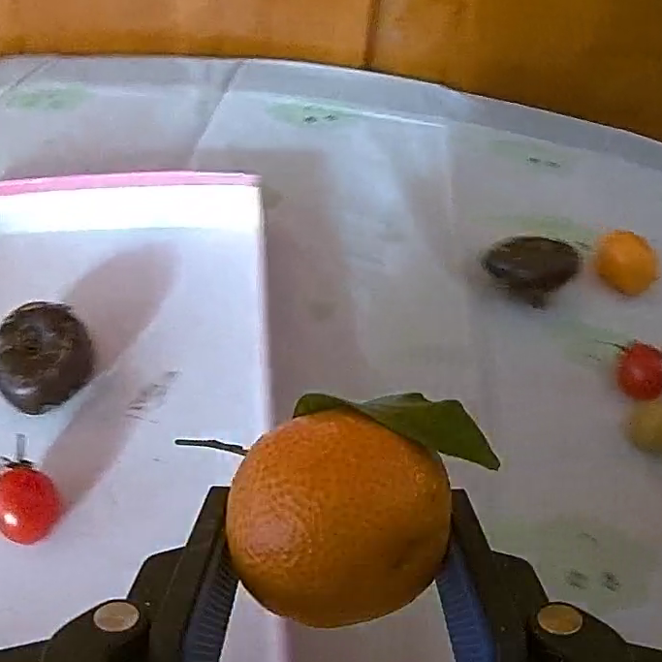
Sliding the orange located at (336, 508) over to the red tomato located at (643, 372) would move it in the image in this vertical direction: up.
Left/right direction to push the dark fruit located at (40, 350) to the orange located at (336, 508): right.
Along the image's vertical axis, the dark fruit located at (40, 350) is displaced from the orange located at (336, 508) in this direction: up.
Measured against the orange located at (336, 508), the red tomato located at (643, 372) falls to the right in the image.
Relative to the dark fruit located at (40, 350), the orange located at (336, 508) in camera depth is closer.
Pushing the red tomato located at (643, 372) to the orange located at (336, 508) moves it, in depth from the camera, closer
